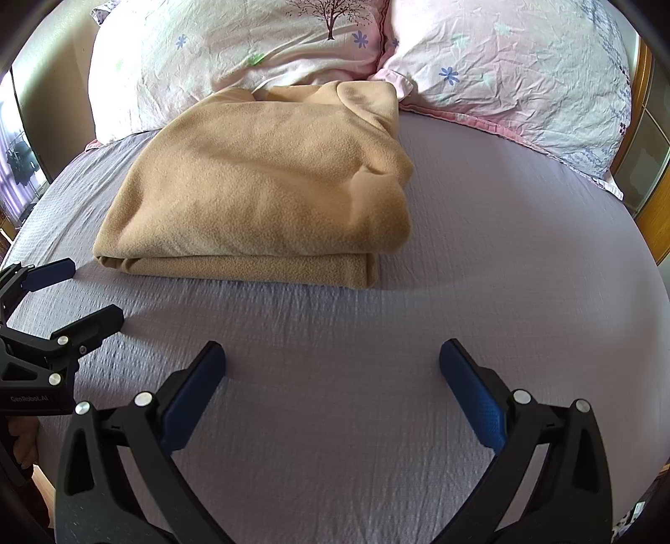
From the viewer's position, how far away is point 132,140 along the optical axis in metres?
0.27

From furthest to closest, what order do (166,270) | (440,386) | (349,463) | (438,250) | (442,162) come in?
1. (442,162)
2. (438,250)
3. (166,270)
4. (440,386)
5. (349,463)

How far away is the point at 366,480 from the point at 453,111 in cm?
38.5

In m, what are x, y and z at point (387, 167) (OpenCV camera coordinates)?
(0.026, -0.052, 0.117)

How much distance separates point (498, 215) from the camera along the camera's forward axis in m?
0.17

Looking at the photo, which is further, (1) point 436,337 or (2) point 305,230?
(1) point 436,337

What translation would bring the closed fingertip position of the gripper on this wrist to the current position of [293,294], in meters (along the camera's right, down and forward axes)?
(-0.022, -0.025, 0.001)

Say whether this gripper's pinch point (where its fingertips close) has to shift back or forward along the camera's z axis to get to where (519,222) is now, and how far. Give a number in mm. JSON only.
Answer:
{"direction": "forward", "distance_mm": 39}

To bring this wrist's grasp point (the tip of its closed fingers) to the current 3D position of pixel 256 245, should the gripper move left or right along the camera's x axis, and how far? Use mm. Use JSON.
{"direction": "left", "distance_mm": 33}

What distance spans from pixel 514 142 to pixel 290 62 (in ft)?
1.05

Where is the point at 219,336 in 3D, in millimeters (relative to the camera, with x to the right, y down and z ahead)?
(-56, 31, 113)

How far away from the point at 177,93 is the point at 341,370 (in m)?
0.38

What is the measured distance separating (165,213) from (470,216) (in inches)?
7.75

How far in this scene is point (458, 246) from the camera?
0.15 m

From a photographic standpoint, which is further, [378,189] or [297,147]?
[297,147]

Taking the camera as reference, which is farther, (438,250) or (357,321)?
(438,250)

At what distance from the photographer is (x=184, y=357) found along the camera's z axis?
0.346ft

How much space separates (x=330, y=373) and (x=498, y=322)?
96 millimetres

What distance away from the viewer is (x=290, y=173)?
0.11 metres

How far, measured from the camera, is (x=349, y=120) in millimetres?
140

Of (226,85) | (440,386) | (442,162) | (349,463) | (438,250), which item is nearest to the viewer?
(349,463)

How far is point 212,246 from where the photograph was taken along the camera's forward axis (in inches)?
4.12

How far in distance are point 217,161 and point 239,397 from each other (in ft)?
0.38

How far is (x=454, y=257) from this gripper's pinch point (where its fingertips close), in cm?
8.7

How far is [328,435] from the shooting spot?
0.09 meters

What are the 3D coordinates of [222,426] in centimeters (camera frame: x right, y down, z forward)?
(-4.8, 6.6, 8.9)

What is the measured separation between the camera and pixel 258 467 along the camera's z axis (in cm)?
8.0
